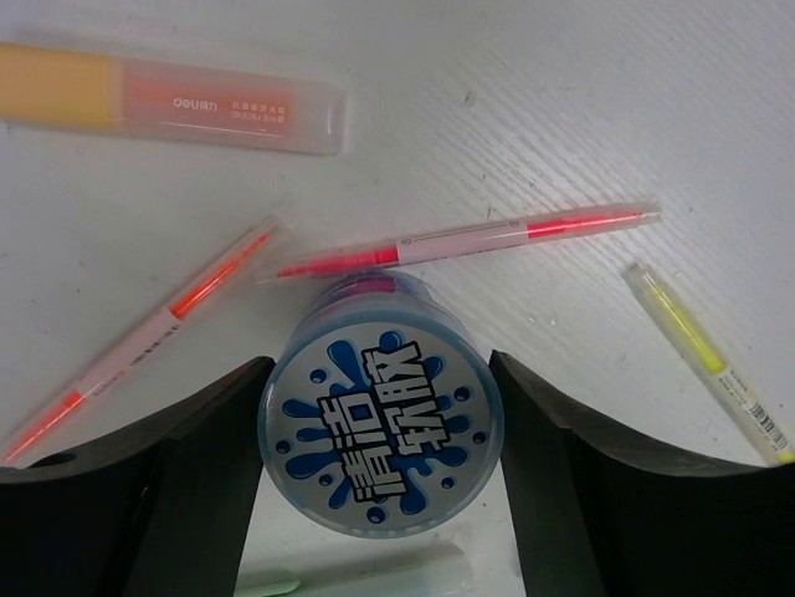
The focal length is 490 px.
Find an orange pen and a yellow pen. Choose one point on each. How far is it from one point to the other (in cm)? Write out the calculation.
Orange pen: pixel (149, 336), depth ≈ 18.3 cm
Yellow pen: pixel (702, 361), depth ≈ 20.0 cm
Difference in the image plane ≈ 21.8 cm
Depth difference = 20.0 − 18.3 = 1.7 cm
Total distance = √(difference in the image plane² + depth difference²) = √(21.8² + 1.7²) = 21.9 cm
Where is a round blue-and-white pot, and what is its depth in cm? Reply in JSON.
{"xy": [379, 429], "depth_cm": 12.2}
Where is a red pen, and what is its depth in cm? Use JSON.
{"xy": [472, 239], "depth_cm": 18.3}
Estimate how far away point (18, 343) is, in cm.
18.3
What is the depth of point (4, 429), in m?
0.188
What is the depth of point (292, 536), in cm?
20.5
